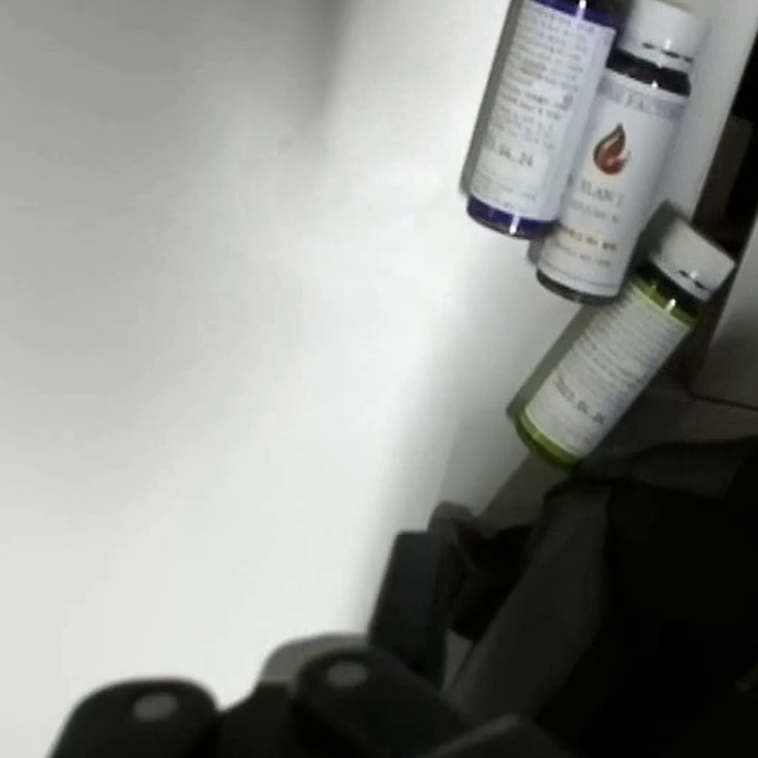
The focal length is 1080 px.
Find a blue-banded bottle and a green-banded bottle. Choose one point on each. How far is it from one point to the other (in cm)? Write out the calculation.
Blue-banded bottle: at (545, 99), depth ~ 26.8 cm
Green-banded bottle: at (620, 357), depth ~ 30.4 cm
Difference in the image plane ~ 6.4 cm
Depth difference = 30.4 - 26.8 = 3.6 cm
Distance = sqrt(difference in the image plane**2 + depth difference**2) = sqrt(6.4**2 + 3.6**2) = 7.3 cm
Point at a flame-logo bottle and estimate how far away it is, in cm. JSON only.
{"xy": [623, 174], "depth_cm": 27.8}
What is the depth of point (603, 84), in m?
0.27
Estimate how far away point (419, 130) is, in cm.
28.9
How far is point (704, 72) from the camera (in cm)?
29.2
